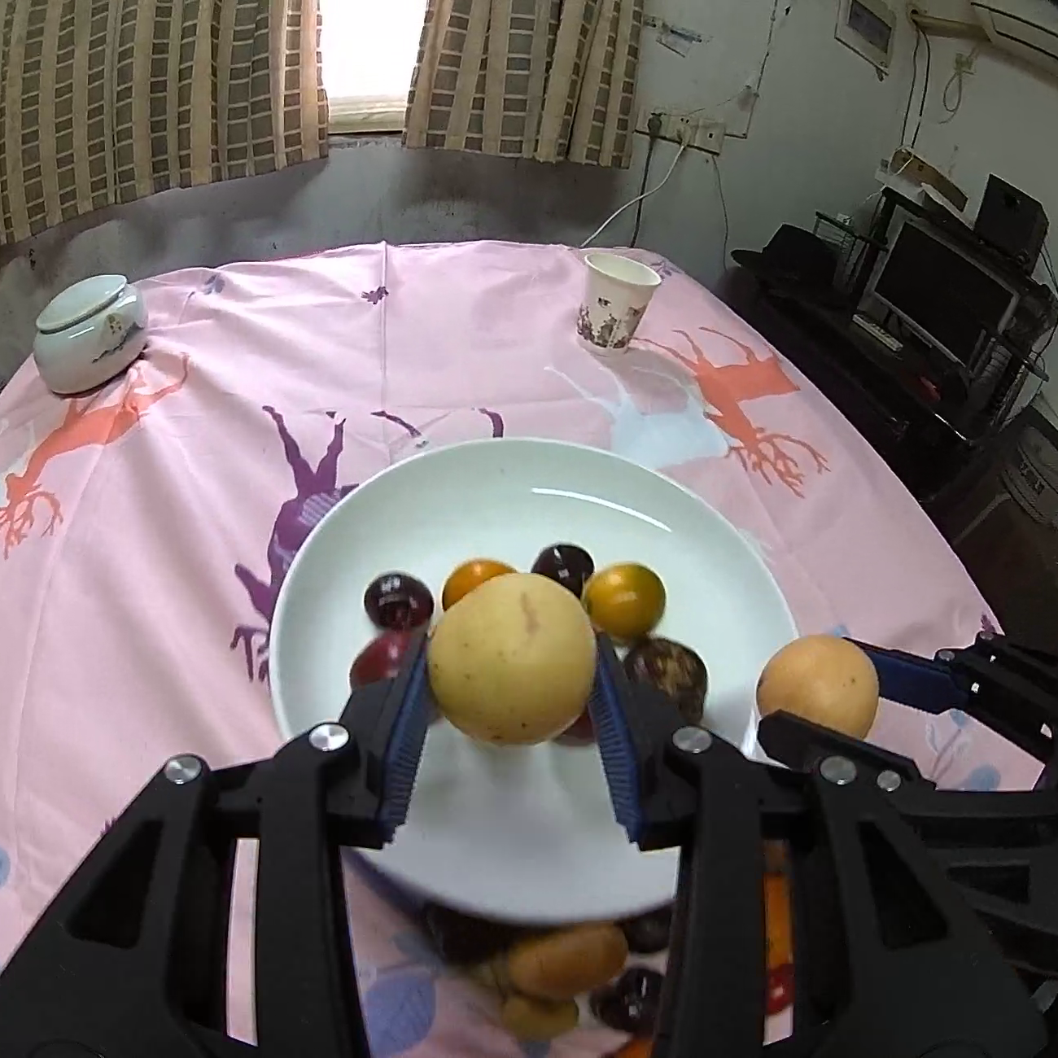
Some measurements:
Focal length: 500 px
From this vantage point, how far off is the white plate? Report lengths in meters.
0.177
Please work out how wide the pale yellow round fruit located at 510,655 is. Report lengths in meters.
0.036
